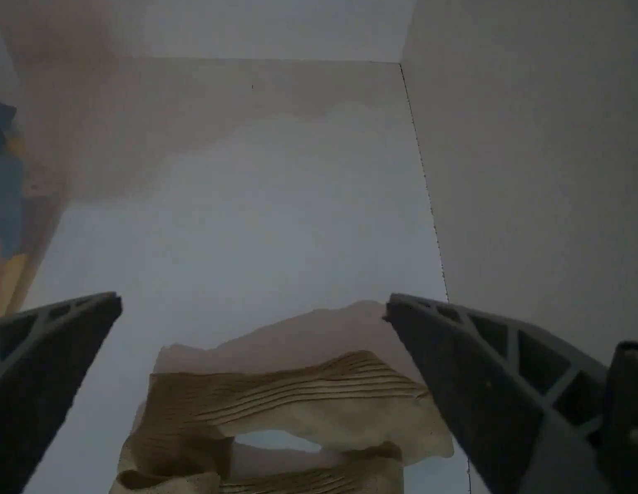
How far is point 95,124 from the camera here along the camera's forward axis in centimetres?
35.8

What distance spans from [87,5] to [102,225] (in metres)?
0.251

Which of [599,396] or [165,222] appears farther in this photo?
[165,222]

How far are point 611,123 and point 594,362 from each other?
118mm

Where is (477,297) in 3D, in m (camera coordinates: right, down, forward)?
(0.102, 0.033, 0.271)

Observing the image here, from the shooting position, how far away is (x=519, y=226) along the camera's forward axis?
0.724ft

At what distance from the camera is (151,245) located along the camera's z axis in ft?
1.001

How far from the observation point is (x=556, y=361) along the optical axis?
76 mm

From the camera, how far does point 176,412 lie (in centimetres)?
23.2

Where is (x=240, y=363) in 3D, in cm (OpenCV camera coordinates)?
(-5.1, 7.9, 27.4)

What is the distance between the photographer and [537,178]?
0.665 feet

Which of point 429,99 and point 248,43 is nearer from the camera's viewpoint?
point 429,99

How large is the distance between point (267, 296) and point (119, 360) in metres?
0.111

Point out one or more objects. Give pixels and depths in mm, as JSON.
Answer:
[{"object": "khaki socks", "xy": [279, 470], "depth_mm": 244}]

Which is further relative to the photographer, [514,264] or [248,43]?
[248,43]

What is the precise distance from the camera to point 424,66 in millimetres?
368

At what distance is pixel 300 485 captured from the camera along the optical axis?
22.6 cm

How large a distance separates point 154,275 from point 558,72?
280 millimetres
